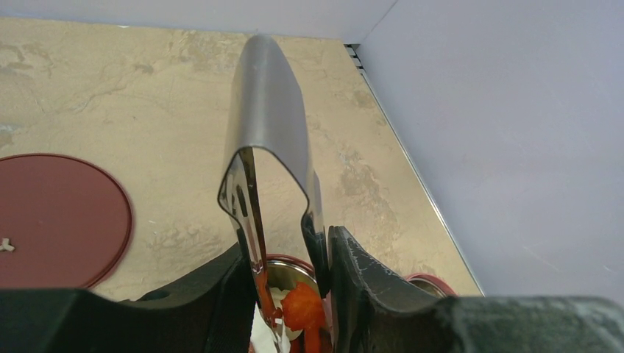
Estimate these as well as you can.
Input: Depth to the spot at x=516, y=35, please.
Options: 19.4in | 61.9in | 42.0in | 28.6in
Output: 19.4in
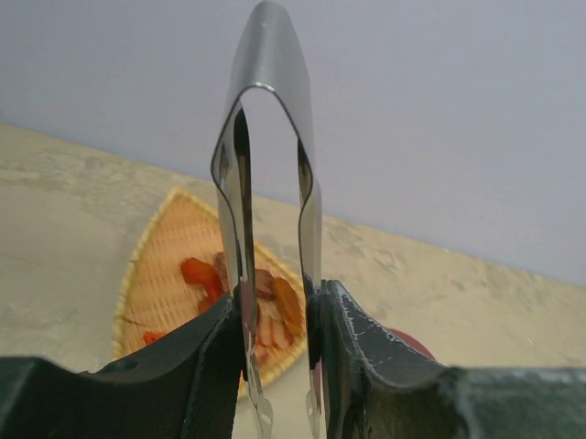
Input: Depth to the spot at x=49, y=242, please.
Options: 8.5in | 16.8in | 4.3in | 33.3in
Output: 16.8in
